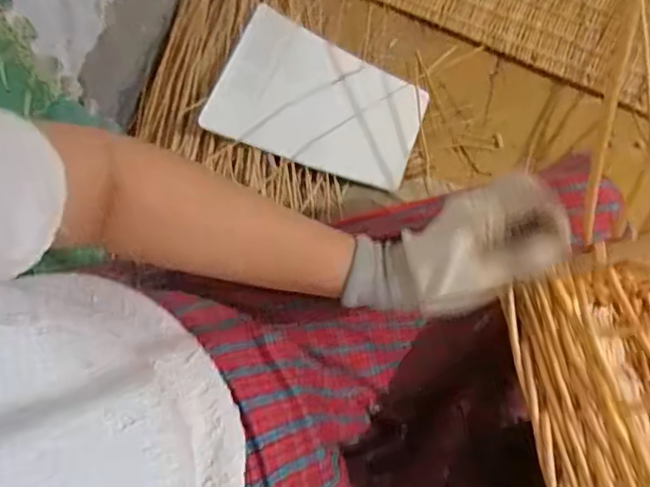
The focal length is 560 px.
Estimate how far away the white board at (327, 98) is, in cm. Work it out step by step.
Opposite edges: (225, 63), (410, 156)
Physical span ≈ 35.9 cm
Span in pixels = sqrt((410 - 225)^2 + (156 - 63)^2) = 207 px
Distance from the camera = focal length * physical span / span in pixels = 560 * 35.9 / 207 = 97.1 cm
